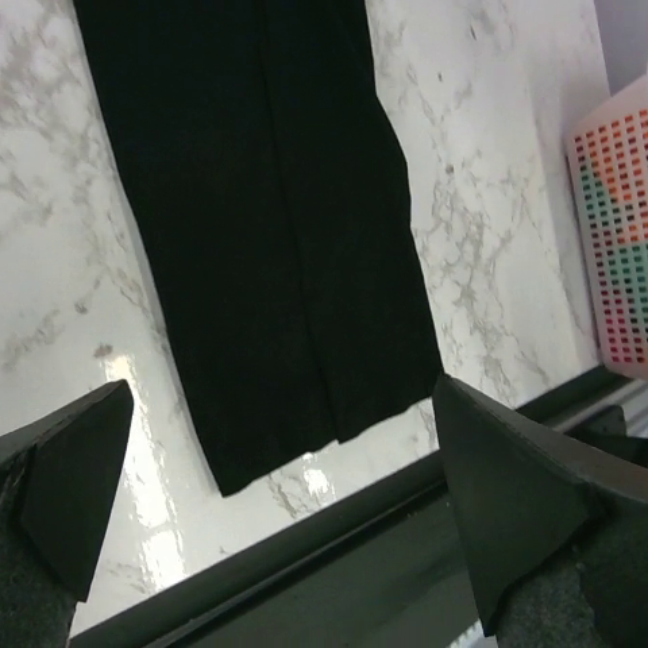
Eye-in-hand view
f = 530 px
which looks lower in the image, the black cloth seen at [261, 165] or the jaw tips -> The jaw tips.
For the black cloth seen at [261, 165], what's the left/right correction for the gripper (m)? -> Left: 0.014 m.
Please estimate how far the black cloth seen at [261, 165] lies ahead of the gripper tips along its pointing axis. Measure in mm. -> 223 mm.
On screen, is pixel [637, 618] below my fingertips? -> Yes.
